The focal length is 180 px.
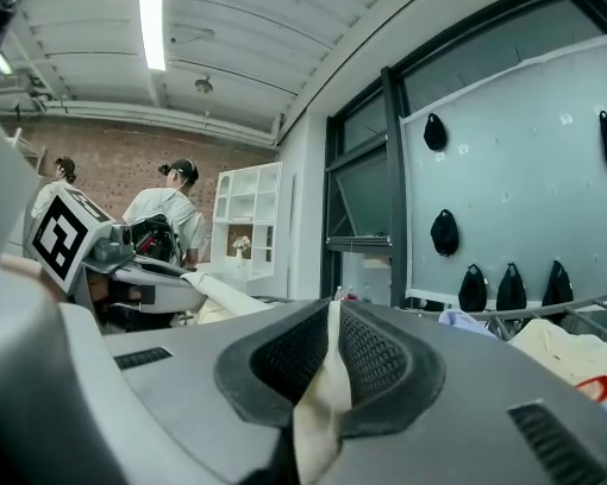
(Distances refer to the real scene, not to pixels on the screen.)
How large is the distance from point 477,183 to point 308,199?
4.719 feet

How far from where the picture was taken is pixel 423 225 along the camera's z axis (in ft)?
3.08

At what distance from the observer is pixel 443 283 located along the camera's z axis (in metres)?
0.82

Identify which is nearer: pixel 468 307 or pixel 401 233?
pixel 468 307

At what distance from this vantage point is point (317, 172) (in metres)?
1.81

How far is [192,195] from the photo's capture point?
2.25 metres

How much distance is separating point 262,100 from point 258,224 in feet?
5.43

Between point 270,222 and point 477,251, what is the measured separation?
1.68 meters

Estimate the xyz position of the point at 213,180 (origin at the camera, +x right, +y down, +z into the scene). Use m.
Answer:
(-1.282, -0.828, 2.353)

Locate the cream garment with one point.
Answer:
(323, 396)

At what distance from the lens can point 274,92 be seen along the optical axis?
1.78 meters

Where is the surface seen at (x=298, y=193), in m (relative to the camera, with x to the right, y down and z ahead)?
(-0.064, -0.512, 1.840)

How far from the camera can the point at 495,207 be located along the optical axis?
0.55m

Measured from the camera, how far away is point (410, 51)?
75.8 centimetres

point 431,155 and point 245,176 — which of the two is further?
point 245,176

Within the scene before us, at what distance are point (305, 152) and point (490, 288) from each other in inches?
74.43

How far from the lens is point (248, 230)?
7.219 feet

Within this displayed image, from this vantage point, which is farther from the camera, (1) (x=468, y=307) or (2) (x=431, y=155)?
(2) (x=431, y=155)
